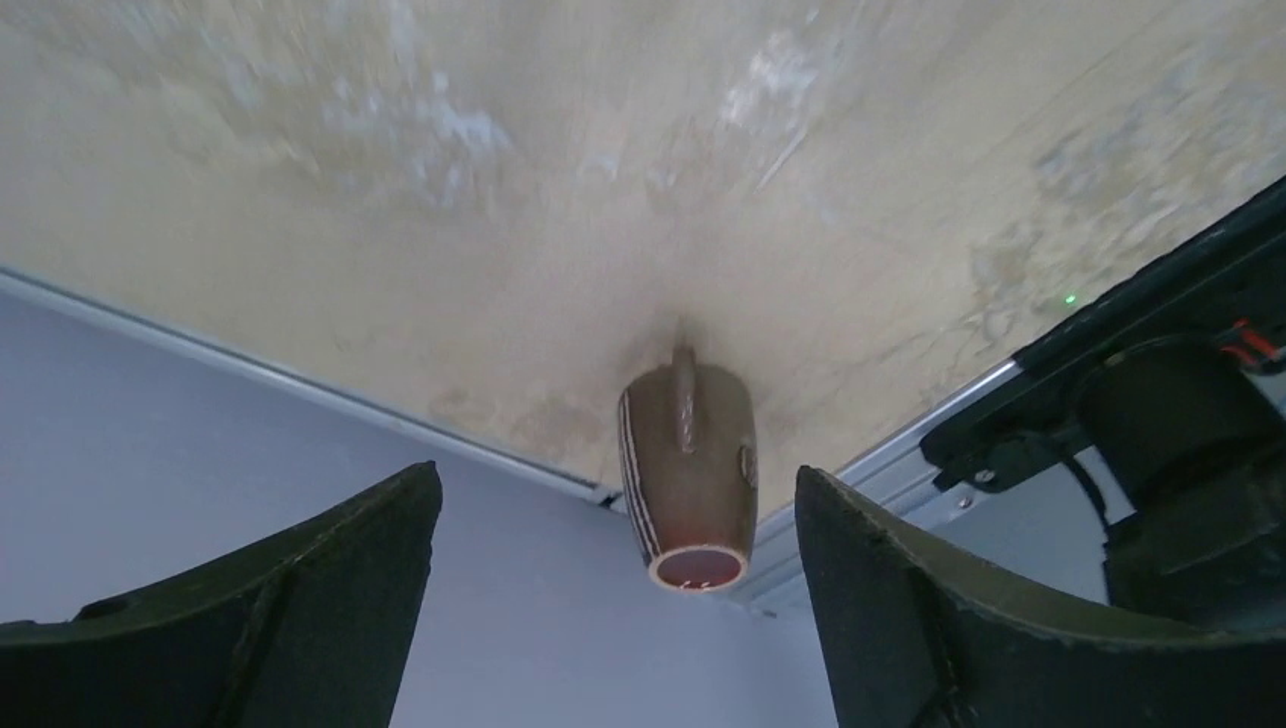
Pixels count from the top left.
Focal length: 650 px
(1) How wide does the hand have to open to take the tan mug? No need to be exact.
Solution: 6 centimeters
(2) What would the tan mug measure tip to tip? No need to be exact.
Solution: 10 centimeters
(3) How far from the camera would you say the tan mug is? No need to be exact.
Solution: 27 centimeters
